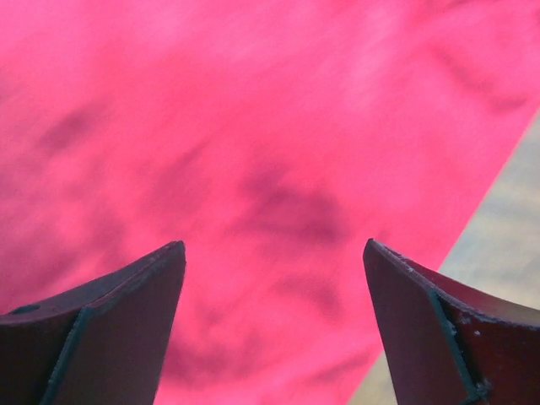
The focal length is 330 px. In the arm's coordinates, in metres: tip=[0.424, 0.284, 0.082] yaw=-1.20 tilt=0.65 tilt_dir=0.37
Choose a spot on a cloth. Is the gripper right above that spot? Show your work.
Cloth: pixel (271, 134)
Spot straight below the gripper: (274, 211)
Error right in the picture ≈ -0.002 m
Error up in the picture ≈ 0.049 m
Picture right, in the arm's axes = (cos(yaw), sin(yaw)) = (cos(-1.20), sin(-1.20)) = (0.362, -0.932)
Picture up, in the arm's axes = (-sin(yaw), cos(yaw)) = (0.932, 0.362)
Move = error right × picture right + error up × picture up = -0.002 × (0.362, -0.932) + 0.049 × (0.932, 0.362) = (0.045, 0.020) m
Target = tip + move = (0.424, 0.284) + (0.045, 0.020) = (0.469, 0.304) m
Distance to move = √(0.045² + 0.020²) = 0.049 m
Lined up (within 0.02 m)? 0.049 ≥ 0.02, so no
